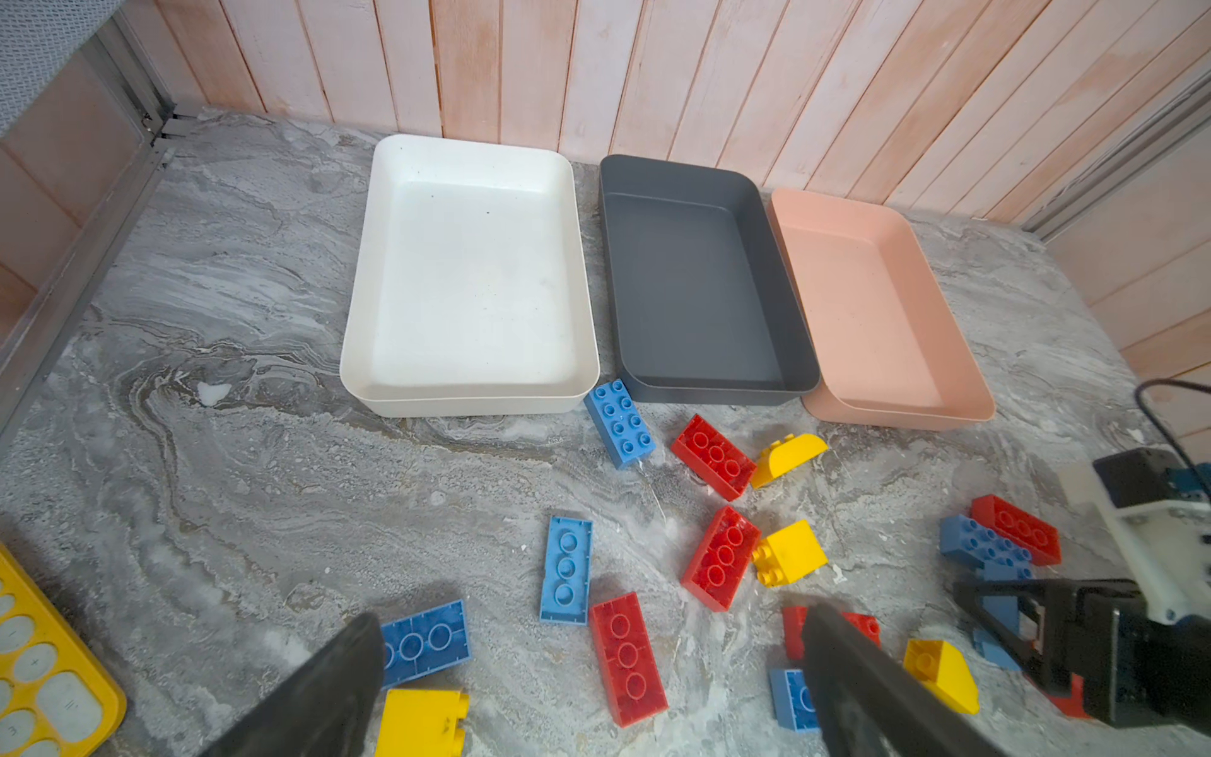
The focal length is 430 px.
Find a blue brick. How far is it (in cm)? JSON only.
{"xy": [569, 537], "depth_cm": 30.7}
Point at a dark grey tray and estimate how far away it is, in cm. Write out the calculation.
Position in the image: (713, 340)
Opposite edges: (611, 289), (786, 269)
Span in pixels = sqrt((786 - 611)**2 + (289 - 269)**2) = 176 px
Real span ~ 18.3 cm
Distance = focal length * real span / span in pixels = 430 * 18.3 / 176 = 44.7 cm
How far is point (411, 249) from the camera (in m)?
0.398
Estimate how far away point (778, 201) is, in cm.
50.3
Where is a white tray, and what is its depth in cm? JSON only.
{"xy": [468, 329], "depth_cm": 37.2}
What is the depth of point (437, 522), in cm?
30.1
